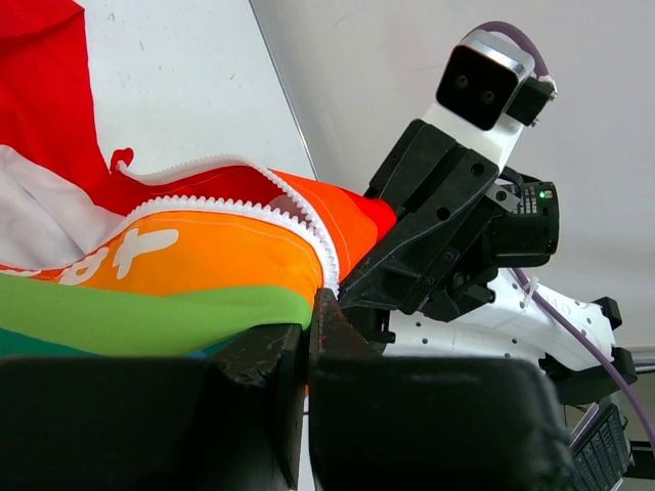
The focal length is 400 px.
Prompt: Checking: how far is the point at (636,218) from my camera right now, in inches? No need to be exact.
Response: 24 inches

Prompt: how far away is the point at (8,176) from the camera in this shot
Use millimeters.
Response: 306 millimeters

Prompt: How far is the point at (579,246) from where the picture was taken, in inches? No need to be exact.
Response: 26 inches

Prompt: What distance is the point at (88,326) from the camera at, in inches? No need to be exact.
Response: 4 inches

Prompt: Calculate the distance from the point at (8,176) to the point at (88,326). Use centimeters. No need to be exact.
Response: 29 centimeters

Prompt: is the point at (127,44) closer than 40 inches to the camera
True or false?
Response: True

